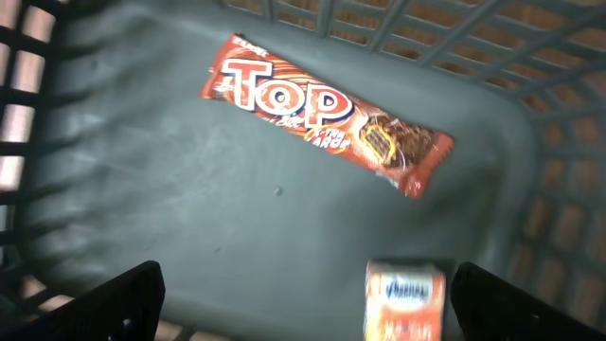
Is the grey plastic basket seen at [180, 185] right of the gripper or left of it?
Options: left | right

left

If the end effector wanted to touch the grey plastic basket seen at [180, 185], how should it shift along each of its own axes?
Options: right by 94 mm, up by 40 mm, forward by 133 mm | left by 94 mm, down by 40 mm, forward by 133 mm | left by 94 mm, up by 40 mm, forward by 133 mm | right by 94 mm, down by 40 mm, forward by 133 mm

left by 94 mm, down by 40 mm, forward by 133 mm

